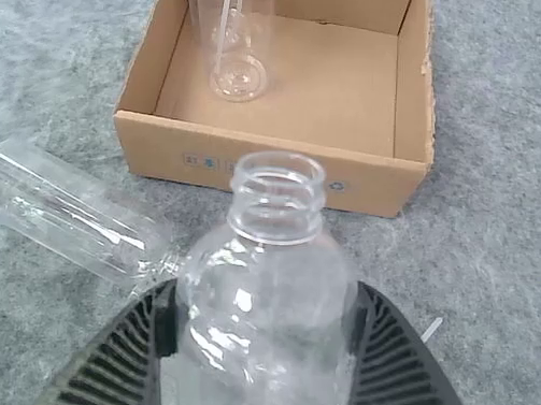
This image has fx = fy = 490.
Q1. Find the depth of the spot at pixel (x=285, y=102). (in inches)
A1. 11.9 in.

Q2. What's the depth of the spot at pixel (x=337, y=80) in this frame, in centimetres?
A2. 31.2 cm.

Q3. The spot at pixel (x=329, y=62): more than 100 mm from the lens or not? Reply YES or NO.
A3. YES.

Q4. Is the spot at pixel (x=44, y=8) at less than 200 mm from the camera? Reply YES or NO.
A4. NO.

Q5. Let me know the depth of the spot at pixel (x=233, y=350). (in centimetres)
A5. 12.4 cm.

